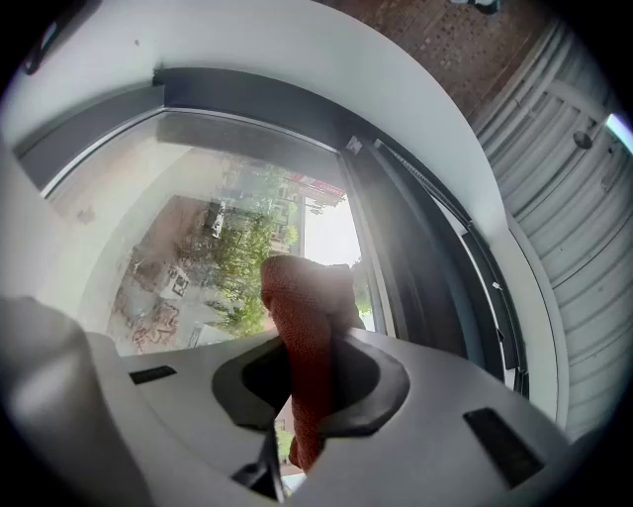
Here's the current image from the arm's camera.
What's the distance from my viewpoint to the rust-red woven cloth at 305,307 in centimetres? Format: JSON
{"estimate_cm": 8.2}
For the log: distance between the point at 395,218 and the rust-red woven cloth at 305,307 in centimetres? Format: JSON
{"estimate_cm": 20.0}
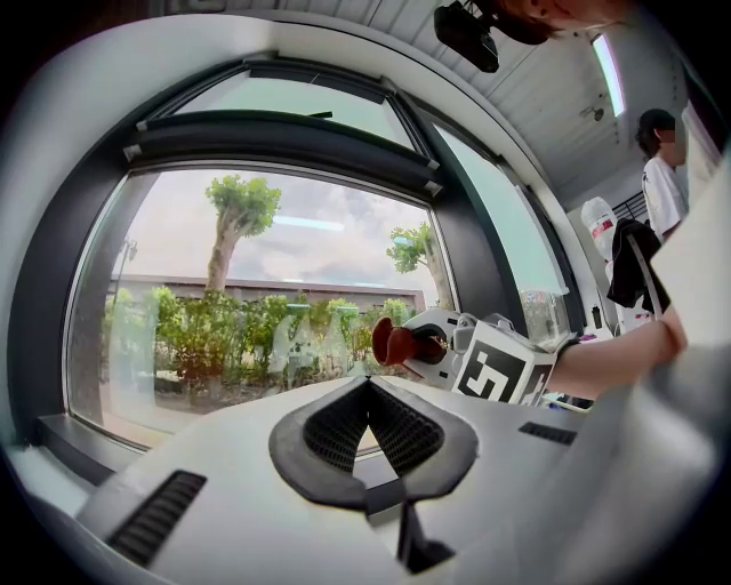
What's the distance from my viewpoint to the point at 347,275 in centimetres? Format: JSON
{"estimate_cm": 34.4}
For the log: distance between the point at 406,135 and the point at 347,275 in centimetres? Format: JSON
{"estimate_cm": 61.6}
